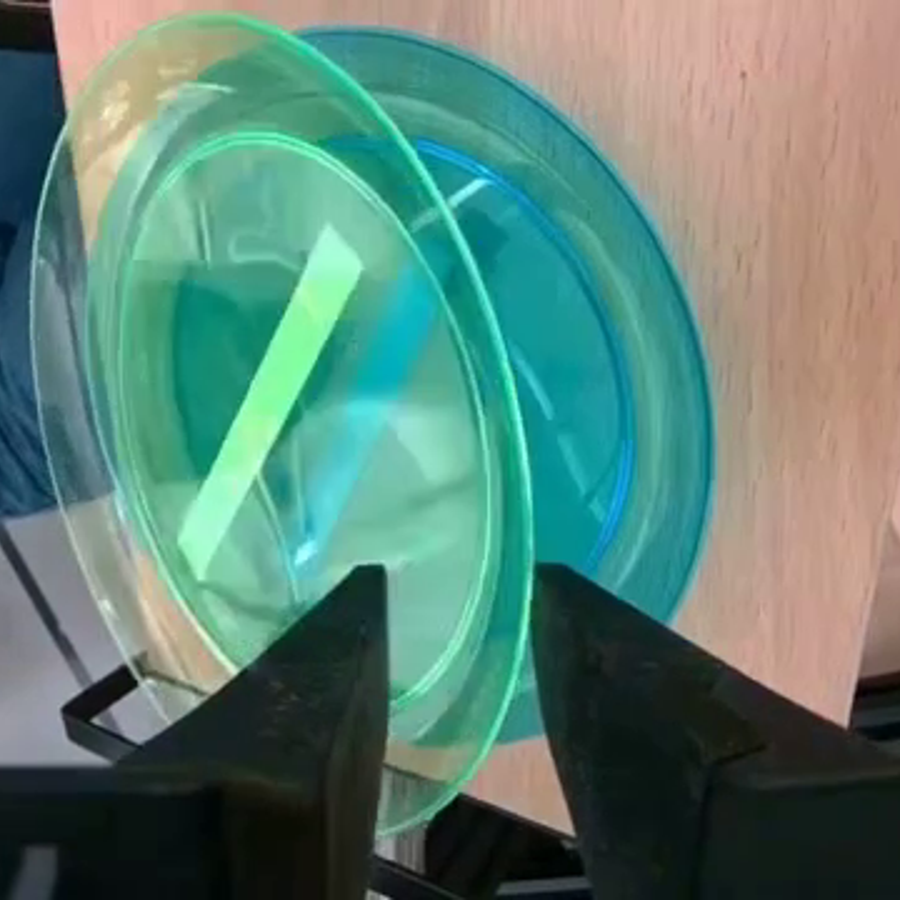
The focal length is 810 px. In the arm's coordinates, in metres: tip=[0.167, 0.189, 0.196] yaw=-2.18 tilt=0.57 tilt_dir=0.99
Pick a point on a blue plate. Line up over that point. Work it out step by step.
Blue plate: at (611, 426)
Where the gripper would land: (604, 464)
Gap right in the image ≈ -0.001 m
Gap up in the image ≈ 0.007 m
Image right, in the arm's axes = (cos(yaw), sin(yaw)) = (cos(-2.18), sin(-2.18)) = (-0.572, -0.820)
Image up, in the arm's axes = (-sin(yaw), cos(yaw)) = (0.820, -0.572)
Move = gap right × image right + gap up × image up = -0.001 × (-0.572, -0.820) + 0.007 × (0.820, -0.572) = (0.006, -0.003) m
Target = tip + move = (0.167, 0.189) + (0.006, -0.003) = (0.173, 0.186) m
Length of the move = √(0.006² + (-0.003)²) = 0.007 m
Lined up already (within 0.02 m)? 0.007 < 0.02, so yes
